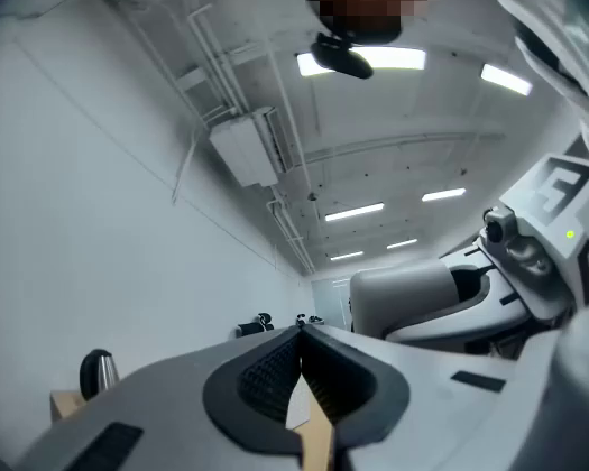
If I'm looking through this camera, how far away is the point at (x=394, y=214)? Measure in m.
5.12 m.

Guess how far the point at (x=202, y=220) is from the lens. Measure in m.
1.60 m.

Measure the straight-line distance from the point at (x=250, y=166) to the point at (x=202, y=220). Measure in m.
0.96 m.

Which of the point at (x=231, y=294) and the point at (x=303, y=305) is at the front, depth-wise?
The point at (x=231, y=294).

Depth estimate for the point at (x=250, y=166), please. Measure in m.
2.08 m.

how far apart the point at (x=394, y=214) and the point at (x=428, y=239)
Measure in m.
2.31 m.

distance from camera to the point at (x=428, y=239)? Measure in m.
5.78 m.

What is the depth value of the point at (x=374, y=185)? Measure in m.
3.83 m.

